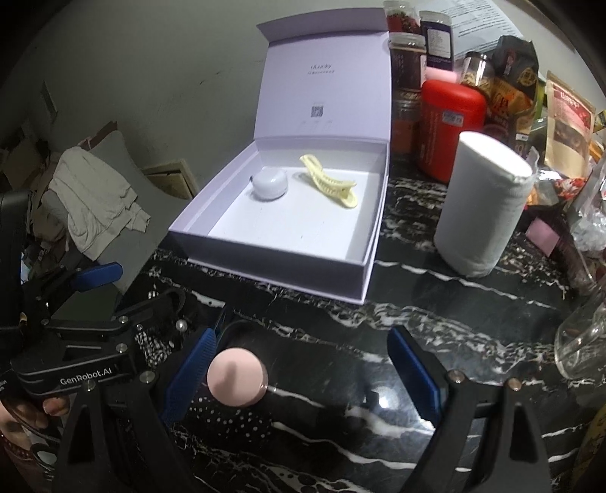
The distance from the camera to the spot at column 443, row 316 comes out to 184 mm.
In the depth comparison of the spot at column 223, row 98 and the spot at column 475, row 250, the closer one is the spot at column 475, row 250.
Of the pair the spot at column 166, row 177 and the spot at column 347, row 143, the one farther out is the spot at column 166, row 177.
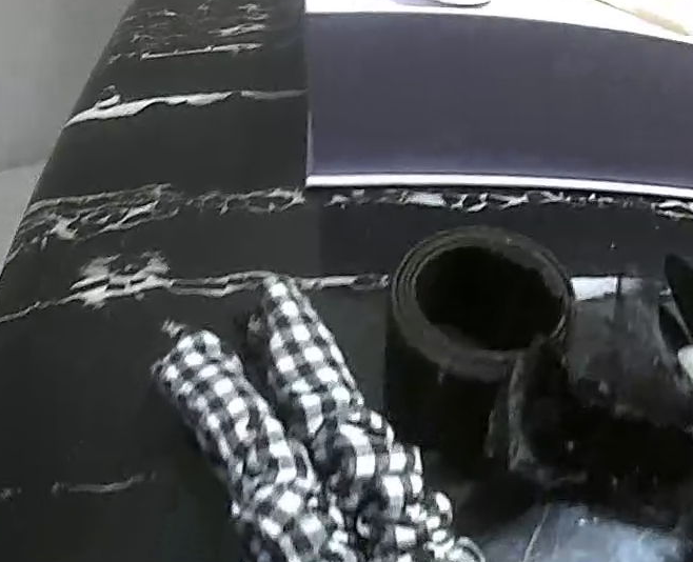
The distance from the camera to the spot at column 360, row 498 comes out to 104 mm.
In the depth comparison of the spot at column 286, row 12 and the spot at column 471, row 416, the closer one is the spot at column 471, row 416.
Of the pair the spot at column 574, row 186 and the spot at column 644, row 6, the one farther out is the spot at column 644, row 6.
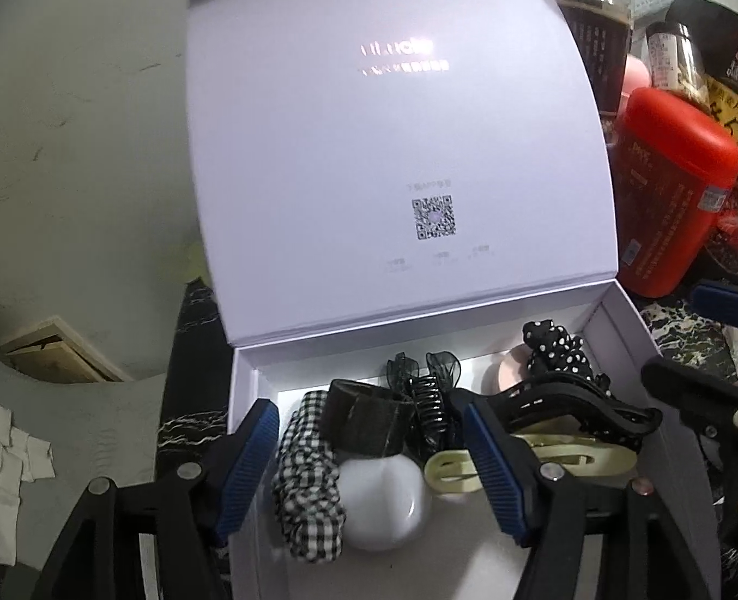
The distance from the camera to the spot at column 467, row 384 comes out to 180 mm.
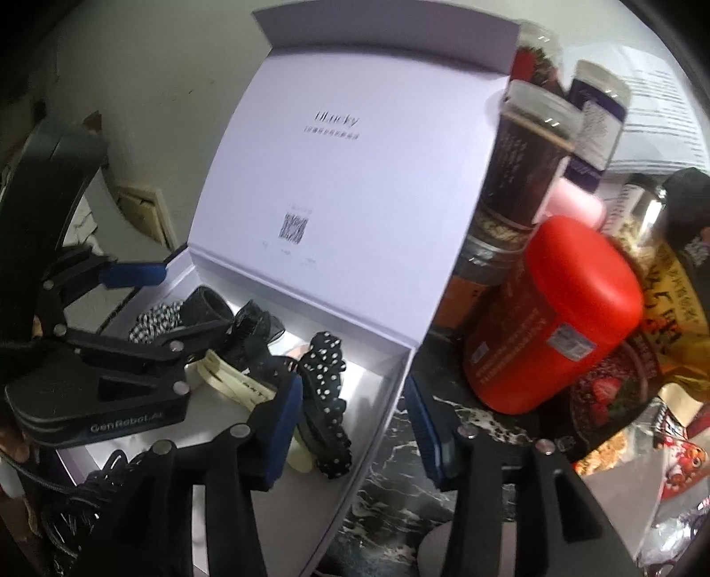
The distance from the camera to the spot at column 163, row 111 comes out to 383 mm.
